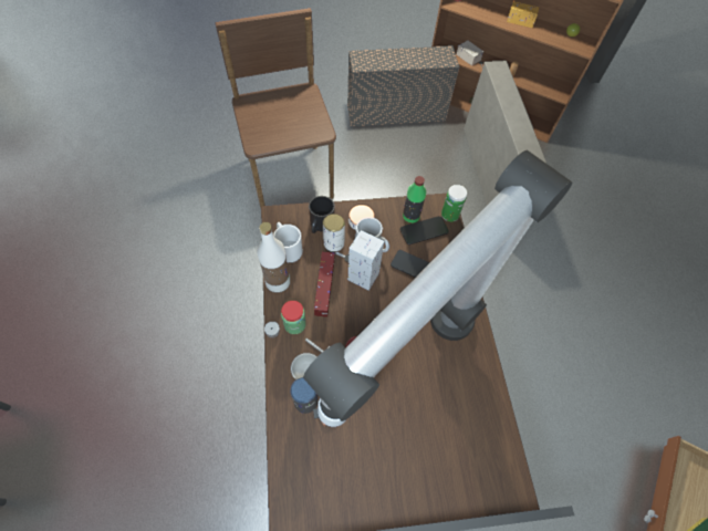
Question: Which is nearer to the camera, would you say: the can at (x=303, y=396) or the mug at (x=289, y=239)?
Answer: The can.

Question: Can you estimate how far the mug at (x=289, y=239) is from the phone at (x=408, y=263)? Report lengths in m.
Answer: 0.39 m.

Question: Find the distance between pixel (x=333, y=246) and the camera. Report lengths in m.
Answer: 1.53 m.

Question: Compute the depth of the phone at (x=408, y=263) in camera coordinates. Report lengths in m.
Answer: 1.54 m.

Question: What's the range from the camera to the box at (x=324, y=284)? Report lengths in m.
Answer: 1.45 m.

